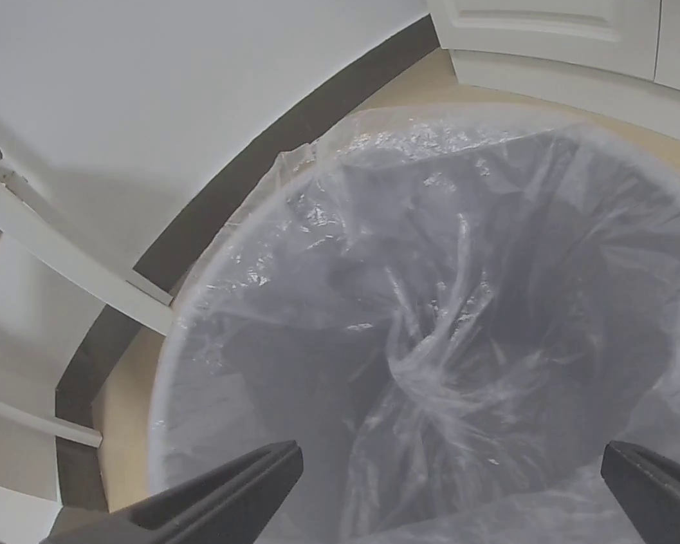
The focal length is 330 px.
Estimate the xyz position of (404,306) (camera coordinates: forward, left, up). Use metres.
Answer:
(0.199, -0.039, -0.021)

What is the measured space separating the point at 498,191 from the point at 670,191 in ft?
0.240

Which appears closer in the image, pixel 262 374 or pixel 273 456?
pixel 273 456

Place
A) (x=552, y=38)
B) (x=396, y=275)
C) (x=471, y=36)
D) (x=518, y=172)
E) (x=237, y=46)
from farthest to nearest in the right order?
(x=237, y=46)
(x=471, y=36)
(x=552, y=38)
(x=396, y=275)
(x=518, y=172)

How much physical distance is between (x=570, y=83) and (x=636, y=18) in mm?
166

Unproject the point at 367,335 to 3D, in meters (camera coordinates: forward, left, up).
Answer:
(0.204, -0.016, -0.039)

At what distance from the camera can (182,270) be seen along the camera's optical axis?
2.382 ft

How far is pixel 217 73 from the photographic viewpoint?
1.945 ft

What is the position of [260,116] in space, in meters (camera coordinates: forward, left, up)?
(0.679, 0.178, 0.318)

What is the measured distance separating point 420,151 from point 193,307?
12.9 cm

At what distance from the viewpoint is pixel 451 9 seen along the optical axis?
46.8cm

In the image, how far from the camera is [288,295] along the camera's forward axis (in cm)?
17.7

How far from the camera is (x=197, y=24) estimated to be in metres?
0.527

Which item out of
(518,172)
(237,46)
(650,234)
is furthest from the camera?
(237,46)

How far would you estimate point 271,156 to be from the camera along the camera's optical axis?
0.725 meters

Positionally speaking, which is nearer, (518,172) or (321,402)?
(518,172)

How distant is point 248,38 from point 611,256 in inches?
28.34

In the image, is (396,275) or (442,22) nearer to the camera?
(396,275)

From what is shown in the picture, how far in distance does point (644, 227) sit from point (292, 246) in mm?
155

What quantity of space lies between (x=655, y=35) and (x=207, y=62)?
70.7 cm

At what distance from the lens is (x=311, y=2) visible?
59.8 cm

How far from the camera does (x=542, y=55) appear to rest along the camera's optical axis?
394 millimetres

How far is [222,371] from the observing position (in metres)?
0.159
